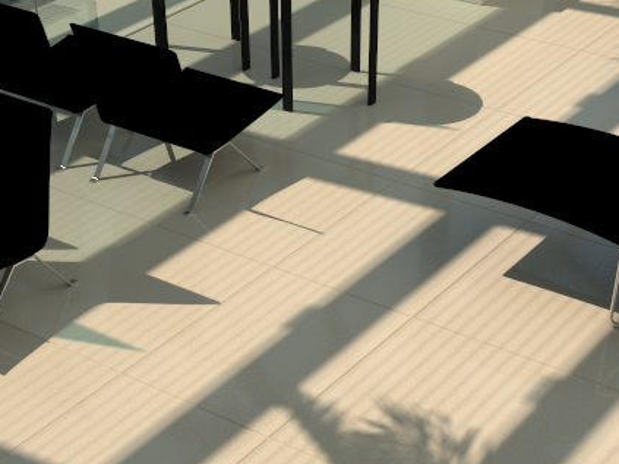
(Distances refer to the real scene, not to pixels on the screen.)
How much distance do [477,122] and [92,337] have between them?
3.06 metres

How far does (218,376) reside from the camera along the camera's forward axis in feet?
18.6

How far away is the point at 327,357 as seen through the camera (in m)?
5.78

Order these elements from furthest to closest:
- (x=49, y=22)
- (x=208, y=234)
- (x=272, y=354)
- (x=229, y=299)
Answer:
1. (x=49, y=22)
2. (x=208, y=234)
3. (x=229, y=299)
4. (x=272, y=354)

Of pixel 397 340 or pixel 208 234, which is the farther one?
pixel 208 234

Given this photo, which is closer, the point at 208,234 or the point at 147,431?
the point at 147,431

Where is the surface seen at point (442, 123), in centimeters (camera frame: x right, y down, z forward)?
(79, -62, 796)

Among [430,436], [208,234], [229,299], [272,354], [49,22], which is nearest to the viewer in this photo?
[430,436]

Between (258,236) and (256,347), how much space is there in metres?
1.04

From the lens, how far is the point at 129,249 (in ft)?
21.9

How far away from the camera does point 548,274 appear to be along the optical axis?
6413 millimetres

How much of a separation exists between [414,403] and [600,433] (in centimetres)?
79

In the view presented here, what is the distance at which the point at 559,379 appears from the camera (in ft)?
18.4

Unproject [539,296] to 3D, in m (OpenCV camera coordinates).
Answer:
(1.10, 0.31, 6.24)

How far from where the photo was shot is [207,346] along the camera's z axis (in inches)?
231

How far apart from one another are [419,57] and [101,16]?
83.5 inches

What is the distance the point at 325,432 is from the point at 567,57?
4331 mm

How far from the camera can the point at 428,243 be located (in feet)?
22.0

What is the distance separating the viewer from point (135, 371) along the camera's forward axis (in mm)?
5704

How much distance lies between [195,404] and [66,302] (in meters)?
1.08

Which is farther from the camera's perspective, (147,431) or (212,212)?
(212,212)

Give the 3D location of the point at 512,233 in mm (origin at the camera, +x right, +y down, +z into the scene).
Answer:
(1051, 16, 6790)

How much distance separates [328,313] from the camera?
611 centimetres
